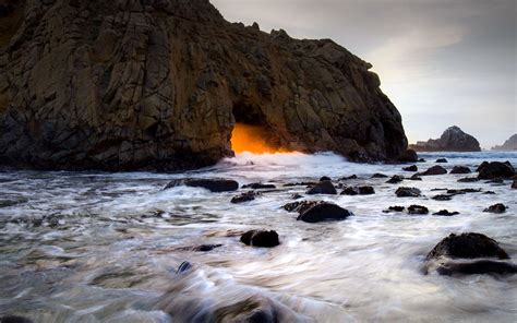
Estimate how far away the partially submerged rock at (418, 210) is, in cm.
757.8
